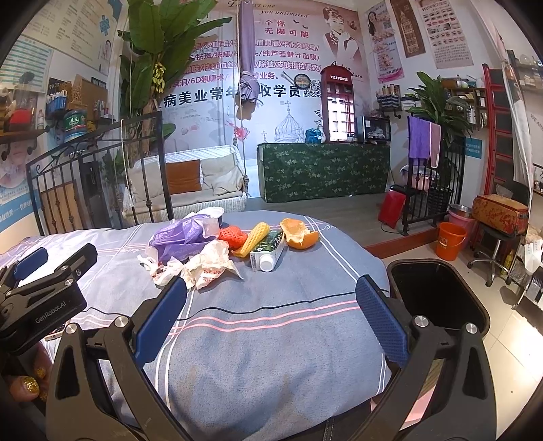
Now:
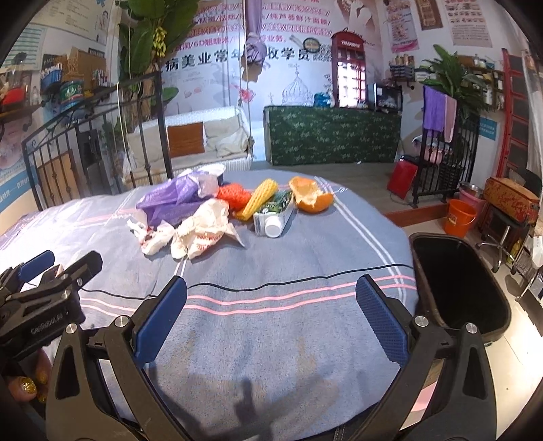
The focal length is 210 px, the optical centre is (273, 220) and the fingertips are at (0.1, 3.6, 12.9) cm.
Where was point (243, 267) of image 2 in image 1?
[242, 296]
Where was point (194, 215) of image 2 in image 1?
[200, 254]
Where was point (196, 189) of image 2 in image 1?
[201, 231]
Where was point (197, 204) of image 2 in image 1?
[202, 244]
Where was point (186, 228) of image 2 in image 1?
[194, 264]
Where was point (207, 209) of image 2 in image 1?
[211, 248]
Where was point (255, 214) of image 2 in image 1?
[251, 252]
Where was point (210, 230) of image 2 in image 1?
[214, 266]
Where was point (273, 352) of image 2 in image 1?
[267, 358]
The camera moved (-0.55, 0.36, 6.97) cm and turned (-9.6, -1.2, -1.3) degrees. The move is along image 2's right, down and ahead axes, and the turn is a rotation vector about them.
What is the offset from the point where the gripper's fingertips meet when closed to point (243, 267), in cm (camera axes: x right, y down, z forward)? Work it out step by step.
In image 1: (242, 296)
Lens distortion: too large to triangulate
Depth by eye ≈ 27.8 cm
Right of the camera ≈ -4.2 cm
Down from the camera ≈ 6.4 cm
From the fingertips = (right, down, depth) - fingertips = (-4.2, 6.4, 27.8) - (0.1, 3.6, 12.9) = (-4.3, 2.8, 14.9) cm
Between the fingers? no
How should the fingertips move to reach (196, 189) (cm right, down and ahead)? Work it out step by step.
In image 1: (201, 231)
Lens distortion: small
Corrected for the turn = (201, 231) rotated by (9.6, 1.2, 1.3) degrees = (206, 194)
Shift in x = 206 - 196 = 10 px
Pixels from centre = 206 - 273 = -67 px
Depth = (focal length · move right - pixels from centre · move ahead) / shift = (210 · (-0.55) - (-67) · 6.97) / 10 = (-115.5 - (-466.99)) / 10 = 351.49 / 10 = 35.1 cm
Right of the camera ≈ -13.7 cm
Down from the camera ≈ -5.4 cm
From the fingertips = (right, down, depth) - fingertips = (-13.7, -5.4, 35.1) - (0.1, 3.6, 12.9) = (-13.8, -9.0, 22.2) cm
Between the fingers? no
